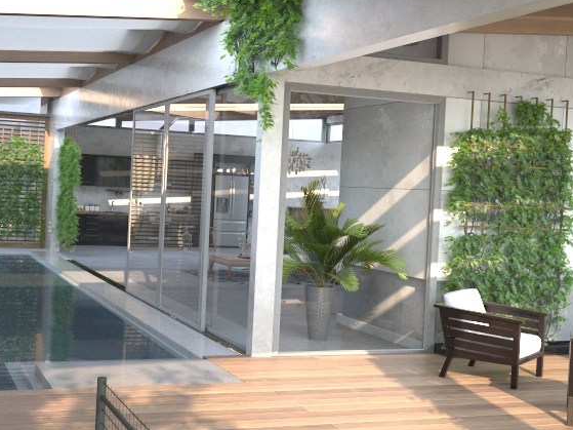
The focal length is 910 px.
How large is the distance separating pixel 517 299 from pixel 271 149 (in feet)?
10.4

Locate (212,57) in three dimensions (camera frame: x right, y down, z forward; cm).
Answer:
(-83, -175, 1010)

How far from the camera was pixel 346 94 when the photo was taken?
9.01 metres

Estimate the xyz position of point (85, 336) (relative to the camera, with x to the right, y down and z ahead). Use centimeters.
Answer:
(-220, 132, 987)

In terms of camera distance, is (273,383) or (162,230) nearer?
(273,383)

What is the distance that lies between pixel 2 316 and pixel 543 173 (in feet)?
21.3

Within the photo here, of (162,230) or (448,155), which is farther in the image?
(162,230)

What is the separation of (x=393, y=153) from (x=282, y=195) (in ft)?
4.28

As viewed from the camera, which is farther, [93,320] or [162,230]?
[162,230]

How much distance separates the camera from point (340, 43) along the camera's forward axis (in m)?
7.17

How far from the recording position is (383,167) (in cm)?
926

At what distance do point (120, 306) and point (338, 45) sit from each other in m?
5.98

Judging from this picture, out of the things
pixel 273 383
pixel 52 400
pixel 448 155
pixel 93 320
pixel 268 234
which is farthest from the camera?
pixel 93 320

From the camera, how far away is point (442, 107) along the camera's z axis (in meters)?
9.45

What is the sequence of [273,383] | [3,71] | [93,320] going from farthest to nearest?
[3,71] → [93,320] → [273,383]

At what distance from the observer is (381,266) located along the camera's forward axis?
930cm

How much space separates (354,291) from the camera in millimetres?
9193

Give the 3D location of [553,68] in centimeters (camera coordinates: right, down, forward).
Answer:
(289, -159, 1001)

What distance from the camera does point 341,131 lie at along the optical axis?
906 centimetres

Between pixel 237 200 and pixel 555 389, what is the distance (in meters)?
3.61

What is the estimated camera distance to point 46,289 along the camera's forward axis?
13.7 m

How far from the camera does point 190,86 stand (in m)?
10.8

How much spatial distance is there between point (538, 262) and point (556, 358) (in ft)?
3.36
